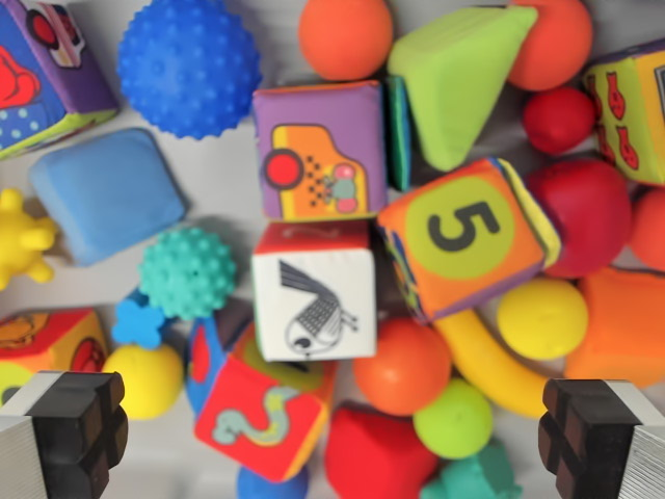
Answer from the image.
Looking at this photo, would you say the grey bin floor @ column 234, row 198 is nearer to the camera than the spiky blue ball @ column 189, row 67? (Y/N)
N
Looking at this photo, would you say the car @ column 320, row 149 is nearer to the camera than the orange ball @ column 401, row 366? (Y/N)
Y
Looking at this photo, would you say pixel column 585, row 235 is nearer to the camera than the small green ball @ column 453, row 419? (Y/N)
Y
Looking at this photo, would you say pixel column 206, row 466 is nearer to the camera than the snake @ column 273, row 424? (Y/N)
N
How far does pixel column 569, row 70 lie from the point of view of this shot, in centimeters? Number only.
32.1
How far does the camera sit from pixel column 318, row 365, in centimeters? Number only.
39.9
